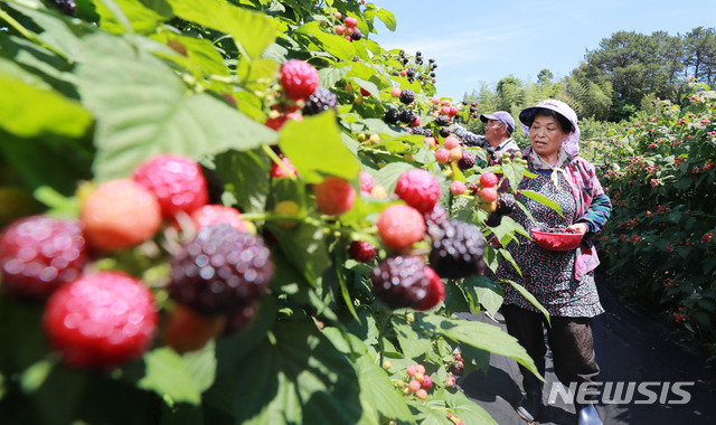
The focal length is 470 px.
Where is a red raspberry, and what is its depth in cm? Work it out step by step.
Pixel: (101, 320)
Opposite edges: (45, 330), (156, 310)
Size in pixels = √((156 - 45)² + (330 - 310)²) = 113 px
True size ≈ 1.9 cm
Depth = focal length × true size / size in pixels = 470 × 1.9 / 113 = 7.9 cm
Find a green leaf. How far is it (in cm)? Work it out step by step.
Pixel: (154, 111)
Opposite edges: (78, 82), (273, 142)
Size in pixels = √((273 - 78)² + (142 - 82)²) = 204 px
True size ≈ 3.9 cm
Depth = focal length × true size / size in pixels = 470 × 3.9 / 204 = 9.0 cm
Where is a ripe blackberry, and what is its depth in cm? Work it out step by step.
Pixel: (220, 271)
Opposite edges: (169, 286), (270, 255)
Size in pixels = √((270 - 169)² + (286 - 255)²) = 106 px
True size ≈ 1.9 cm
Depth = focal length × true size / size in pixels = 470 × 1.9 / 106 = 8.4 cm
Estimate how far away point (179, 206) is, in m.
0.09
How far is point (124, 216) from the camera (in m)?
0.08
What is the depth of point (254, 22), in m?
0.11
